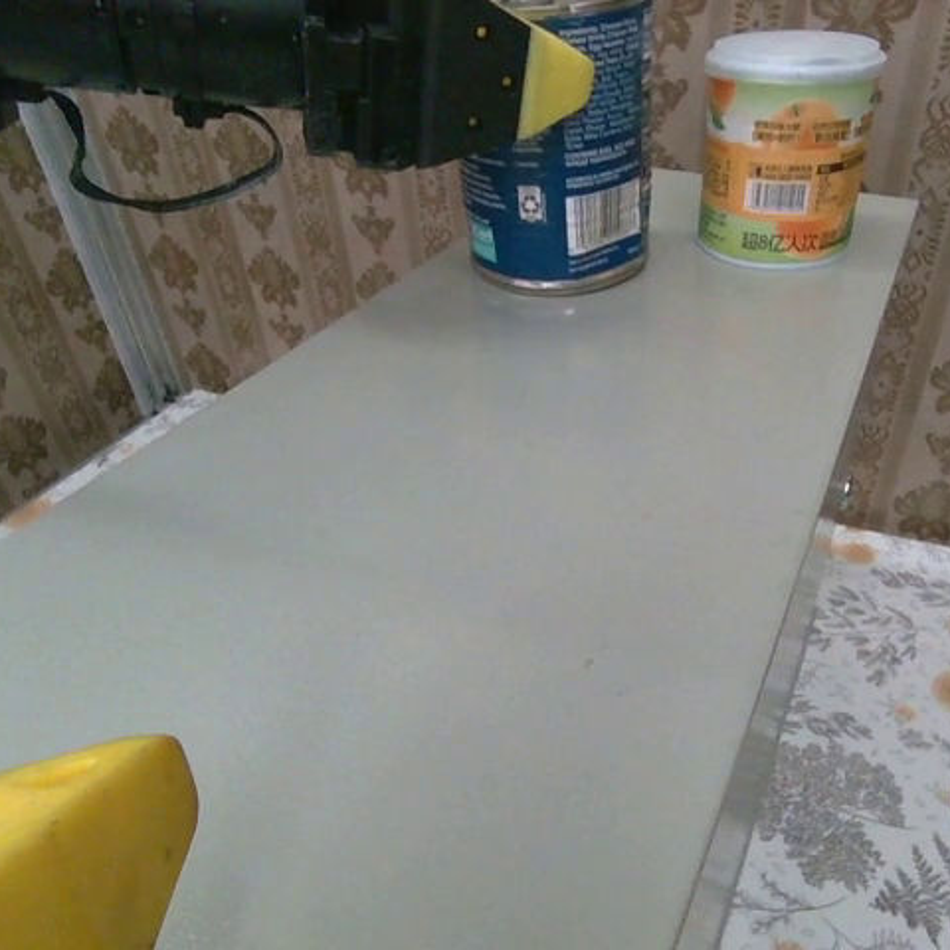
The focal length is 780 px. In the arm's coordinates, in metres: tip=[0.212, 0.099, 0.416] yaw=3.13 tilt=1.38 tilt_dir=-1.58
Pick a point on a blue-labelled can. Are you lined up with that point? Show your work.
Blue-labelled can: at (563, 159)
Spot straight below the gripper: below the image
Gap right in the image ≈ 0.000 m
Gap up in the image ≈ 0.263 m
Image right, in the arm's axes = (cos(yaw), sin(yaw)) = (cos(3.13), sin(3.13)) = (-1.000, 0.012)
Image up, in the arm's axes = (-sin(yaw), cos(yaw)) = (-0.012, -1.000)
Move = gap right × image right + gap up × image up = 0.000 × (-1.000, 0.012) + 0.263 × (-0.012, -1.000) = (-0.003, -0.263) m
Goal = tip + move = (0.212, 0.099) + (-0.003, -0.263) = (0.209, -0.164) m
Length of the move = √((-0.003)² + (-0.263)²) = 0.263 m
Lined up (within 0.02 m)? 0.263 ≥ 0.02, so no
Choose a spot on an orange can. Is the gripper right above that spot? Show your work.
Orange can: at (784, 149)
Spot straight below the gripper: below the image
Gap right in the image ≈ 0.094 m
Gap up in the image ≈ 0.288 m
Image right, in the arm's axes = (cos(yaw), sin(yaw)) = (cos(3.13), sin(3.13)) = (-1.000, 0.012)
Image up, in the arm's axes = (-sin(yaw), cos(yaw)) = (-0.012, -1.000)
Move = gap right × image right + gap up × image up = 0.094 × (-1.000, 0.012) + 0.288 × (-0.012, -1.000) = (-0.097, -0.287) m
Goal = tip + move = (0.212, 0.099) + (-0.097, -0.287) = (0.115, -0.188) m
Length of the move = √((-0.097)² + (-0.287)²) = 0.303 m
Lined up (within 0.02 m)? 0.303 ≥ 0.02, so no
